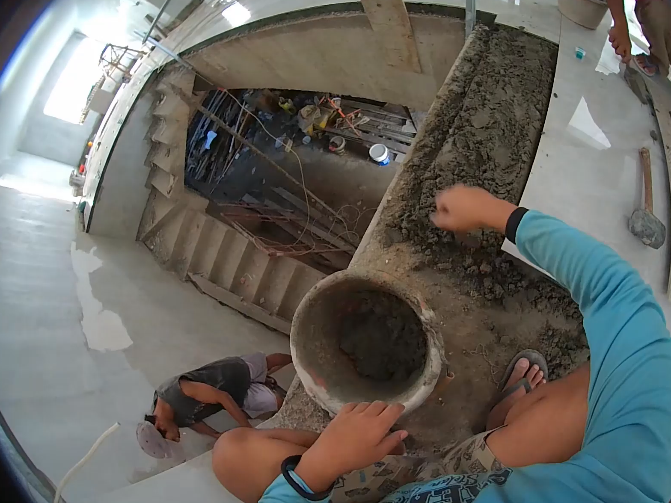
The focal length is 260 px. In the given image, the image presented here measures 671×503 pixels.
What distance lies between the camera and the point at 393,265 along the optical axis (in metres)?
0.626

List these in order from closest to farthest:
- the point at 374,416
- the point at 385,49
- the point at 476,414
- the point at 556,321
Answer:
the point at 374,416, the point at 556,321, the point at 476,414, the point at 385,49

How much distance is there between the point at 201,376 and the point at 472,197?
147.6 centimetres

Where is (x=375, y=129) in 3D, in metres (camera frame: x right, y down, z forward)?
(0.609, -1.997, 3.946)

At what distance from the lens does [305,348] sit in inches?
19.93

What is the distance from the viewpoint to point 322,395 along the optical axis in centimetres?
45.1

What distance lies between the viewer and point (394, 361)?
1.738ft

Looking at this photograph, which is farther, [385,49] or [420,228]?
[385,49]

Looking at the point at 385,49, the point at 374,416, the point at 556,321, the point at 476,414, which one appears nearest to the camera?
the point at 374,416

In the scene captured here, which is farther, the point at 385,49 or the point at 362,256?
the point at 385,49

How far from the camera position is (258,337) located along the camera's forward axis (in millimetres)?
2505

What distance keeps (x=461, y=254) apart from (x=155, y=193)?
3312 mm

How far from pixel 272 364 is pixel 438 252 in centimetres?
146.0

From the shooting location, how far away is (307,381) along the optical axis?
0.465 meters

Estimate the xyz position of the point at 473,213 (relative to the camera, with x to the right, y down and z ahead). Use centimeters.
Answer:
(21.2, -6.2, 36.6)

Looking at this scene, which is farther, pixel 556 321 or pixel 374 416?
pixel 556 321

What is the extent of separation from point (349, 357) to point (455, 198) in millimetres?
421

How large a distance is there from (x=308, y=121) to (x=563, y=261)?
14.987 feet

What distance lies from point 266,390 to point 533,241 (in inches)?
59.33

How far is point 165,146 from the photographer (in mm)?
2344

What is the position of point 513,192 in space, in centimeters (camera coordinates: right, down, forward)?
(38.4, -13.7, 47.1)

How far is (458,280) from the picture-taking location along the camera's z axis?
554 millimetres

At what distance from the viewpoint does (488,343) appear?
1.637 ft
